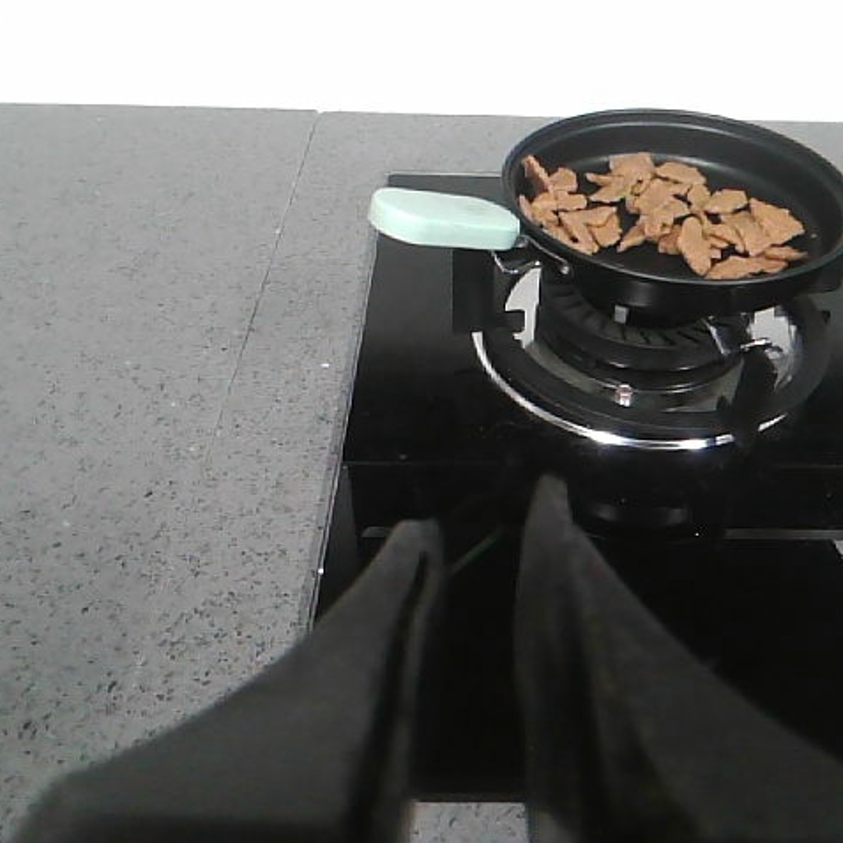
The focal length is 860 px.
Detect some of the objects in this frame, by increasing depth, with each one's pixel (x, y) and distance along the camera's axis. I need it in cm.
brown food piece: [732, 267]; 38.6 cm
brown food piece: [691, 243]; 39.4 cm
brown food piece: [755, 239]; 40.4 cm
brown food piece: [635, 235]; 40.4 cm
brown food piece: [607, 234]; 40.7 cm
brown food piece: [780, 225]; 41.7 cm
brown food piece: [536, 174]; 42.3 cm
brown food piece: [723, 202]; 42.6 cm
brown food piece: [697, 197]; 43.2 cm
brown food piece: [562, 200]; 43.2 cm
brown food piece: [561, 181]; 44.7 cm
brown food piece: [684, 174]; 44.9 cm
brown food piece: [640, 163]; 45.9 cm

